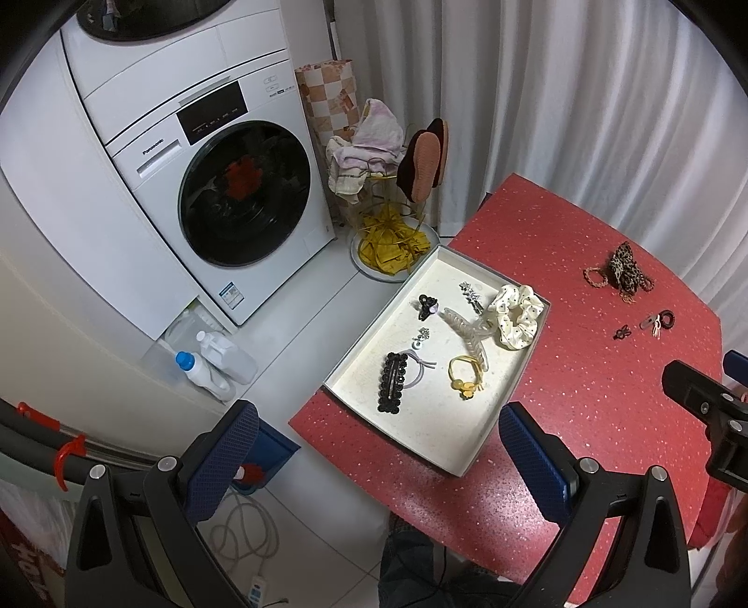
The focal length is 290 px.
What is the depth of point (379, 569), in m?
0.66
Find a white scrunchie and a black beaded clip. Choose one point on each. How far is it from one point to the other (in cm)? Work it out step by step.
White scrunchie: at (515, 336), depth: about 38.7 cm
Black beaded clip: at (393, 374), depth: about 37.6 cm
Difference in the image plane: about 18.7 cm
Depth difference = 38.7 - 37.6 = 1.1 cm
Total distance = sqrt(difference in the image plane^2 + depth difference^2) = sqrt(18.7^2 + 1.1^2) = 18.7 cm
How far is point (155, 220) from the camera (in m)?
0.59
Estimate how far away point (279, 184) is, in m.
0.86
